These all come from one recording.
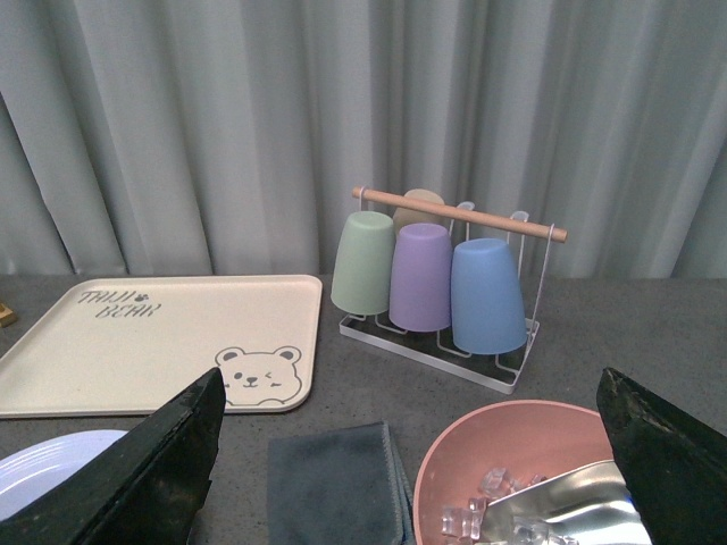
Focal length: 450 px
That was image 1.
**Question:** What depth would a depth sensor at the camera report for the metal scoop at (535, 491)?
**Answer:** 32.5 cm

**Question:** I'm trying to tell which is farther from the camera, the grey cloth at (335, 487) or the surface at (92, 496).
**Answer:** The grey cloth at (335, 487)

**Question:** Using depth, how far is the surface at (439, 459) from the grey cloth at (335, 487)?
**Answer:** 11.7 cm

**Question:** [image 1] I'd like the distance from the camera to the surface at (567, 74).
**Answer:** 61.9 cm

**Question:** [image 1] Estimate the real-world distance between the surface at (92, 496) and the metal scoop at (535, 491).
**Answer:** 33.2 cm

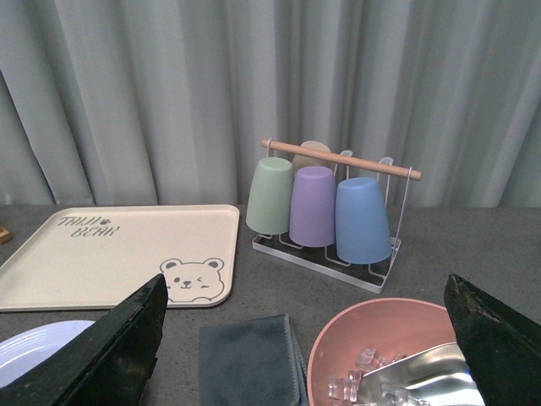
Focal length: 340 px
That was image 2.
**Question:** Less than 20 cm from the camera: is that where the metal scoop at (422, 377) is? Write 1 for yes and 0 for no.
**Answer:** 0

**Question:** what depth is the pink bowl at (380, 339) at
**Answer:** 37.2 cm

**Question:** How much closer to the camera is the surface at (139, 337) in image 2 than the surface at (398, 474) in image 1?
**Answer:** 31.8 cm

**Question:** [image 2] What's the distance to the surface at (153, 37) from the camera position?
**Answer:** 57.4 cm

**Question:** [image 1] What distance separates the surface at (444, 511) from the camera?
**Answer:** 33.8 cm

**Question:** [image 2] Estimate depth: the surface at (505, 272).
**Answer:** 54.0 cm

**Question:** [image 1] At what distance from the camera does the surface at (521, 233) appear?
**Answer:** 47.5 cm

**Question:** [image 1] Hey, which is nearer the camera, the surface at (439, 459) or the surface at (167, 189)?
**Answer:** The surface at (439, 459)

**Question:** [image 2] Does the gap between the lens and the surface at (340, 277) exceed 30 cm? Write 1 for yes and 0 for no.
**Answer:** 1

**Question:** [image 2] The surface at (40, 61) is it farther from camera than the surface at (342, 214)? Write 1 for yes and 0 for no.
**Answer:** 1

